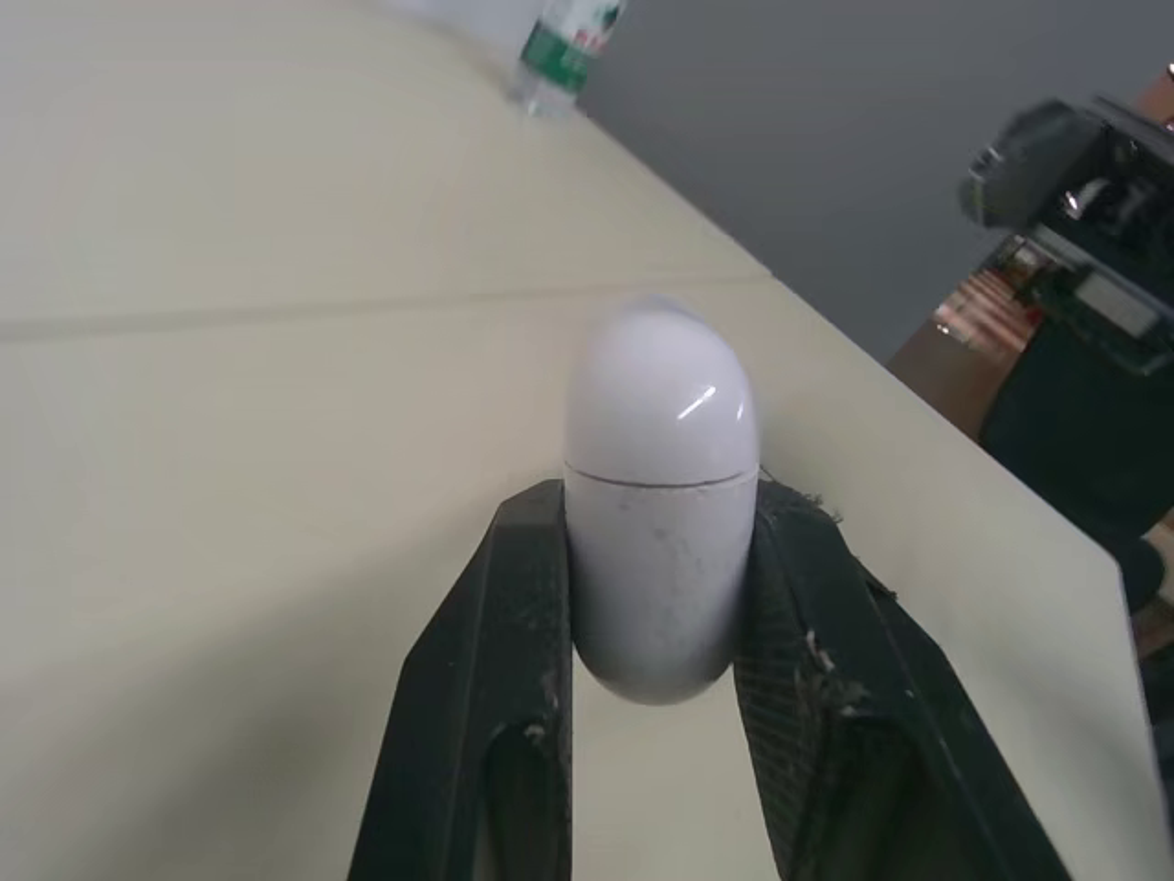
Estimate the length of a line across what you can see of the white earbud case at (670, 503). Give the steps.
True size ≈ 2.0 cm
Edge pixels: (565, 503), (754, 503)
Size in the image = 754 - 565 = 189 px
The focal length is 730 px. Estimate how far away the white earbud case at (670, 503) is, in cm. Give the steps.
Distance from the camera = focal length × true size / size in the image = 730 × 2.0 / 189 = 7.7 cm
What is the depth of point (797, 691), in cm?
6.4
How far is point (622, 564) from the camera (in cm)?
7.3
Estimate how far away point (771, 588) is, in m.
0.070
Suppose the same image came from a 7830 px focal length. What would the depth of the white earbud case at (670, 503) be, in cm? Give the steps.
Distance from the camera = focal length × true size / size in the image = 7830 × 2.0 / 189 = 82.9 cm
